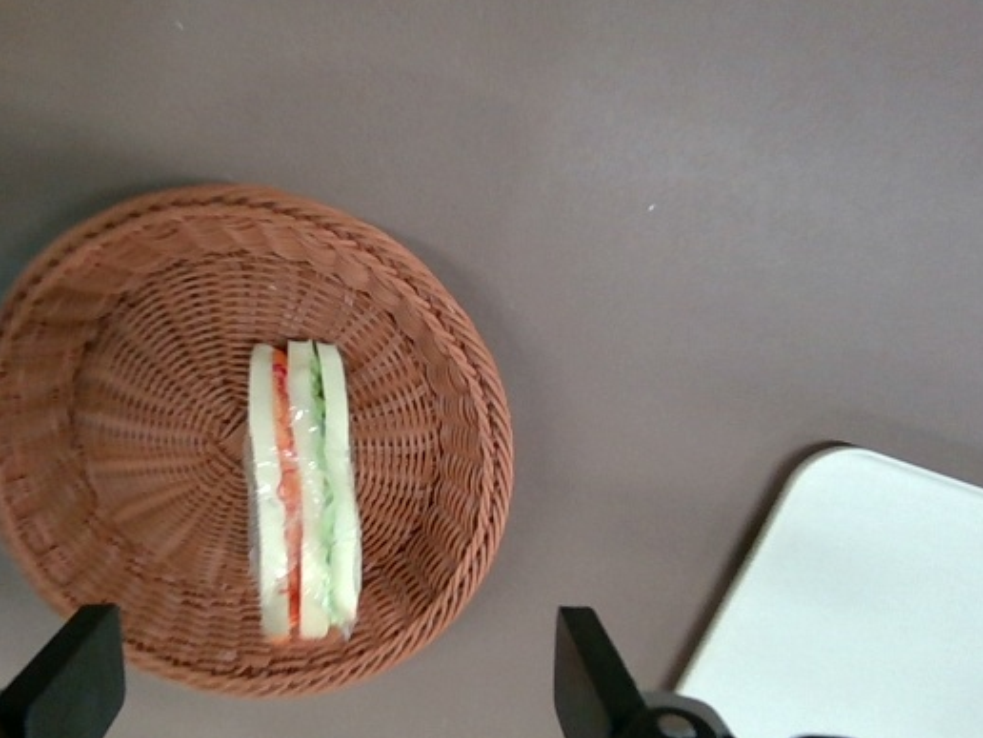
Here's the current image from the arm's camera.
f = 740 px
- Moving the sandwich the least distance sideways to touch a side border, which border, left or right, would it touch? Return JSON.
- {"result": "left"}
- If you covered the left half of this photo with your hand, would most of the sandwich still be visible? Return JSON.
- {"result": "no"}
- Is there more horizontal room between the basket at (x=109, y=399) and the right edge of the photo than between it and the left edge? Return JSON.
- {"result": "yes"}
